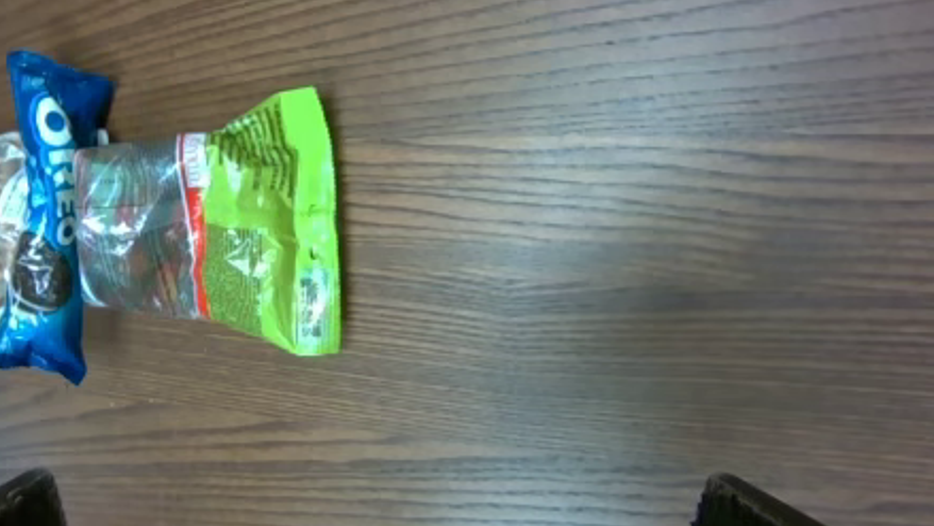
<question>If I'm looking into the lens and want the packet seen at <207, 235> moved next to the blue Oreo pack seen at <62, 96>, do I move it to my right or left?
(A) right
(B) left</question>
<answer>(A)</answer>
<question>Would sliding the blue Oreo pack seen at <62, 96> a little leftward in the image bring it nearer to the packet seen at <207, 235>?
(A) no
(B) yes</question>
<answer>(A)</answer>
